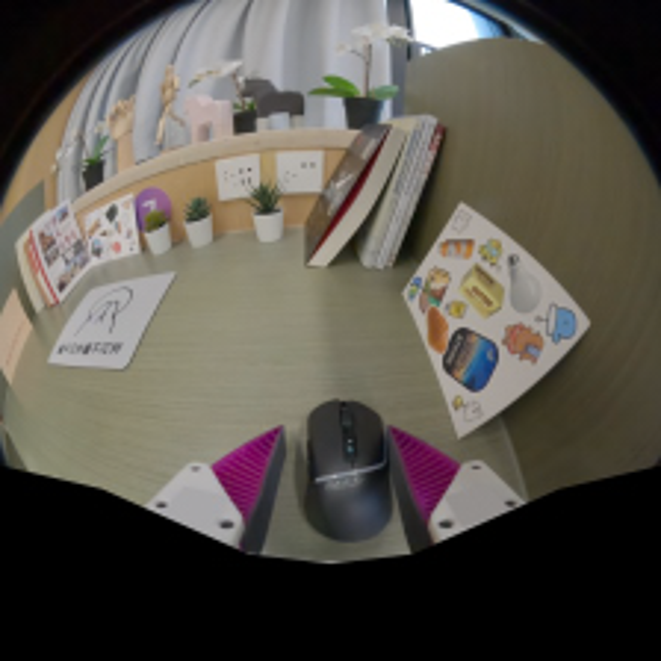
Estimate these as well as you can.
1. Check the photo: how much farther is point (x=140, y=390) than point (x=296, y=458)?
Approximately 1.2 inches
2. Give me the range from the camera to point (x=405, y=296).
Approximately 12.6 inches
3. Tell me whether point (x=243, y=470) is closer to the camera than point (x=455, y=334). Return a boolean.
True
